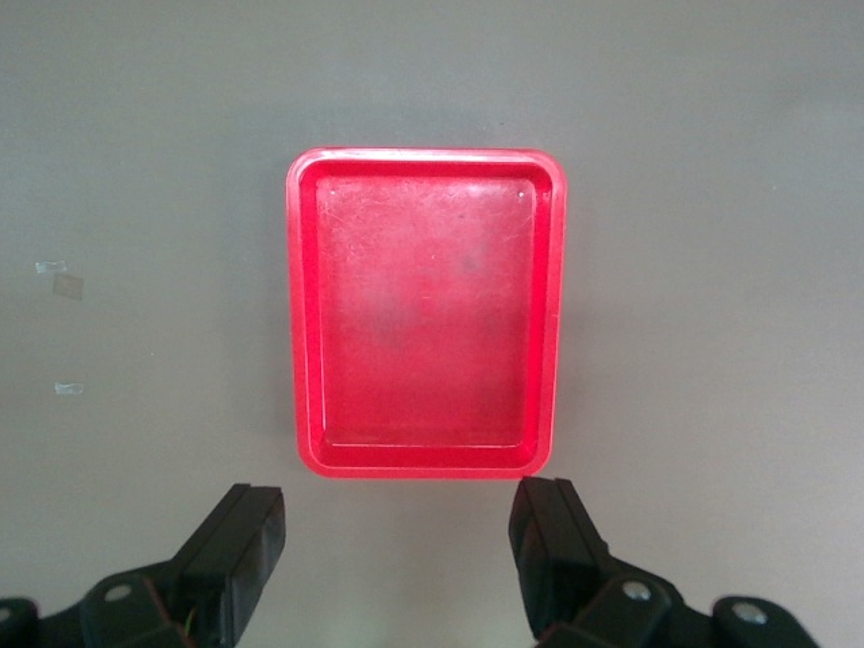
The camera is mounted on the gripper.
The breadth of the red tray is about 26.0 cm.
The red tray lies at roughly 52.9 cm from the camera.
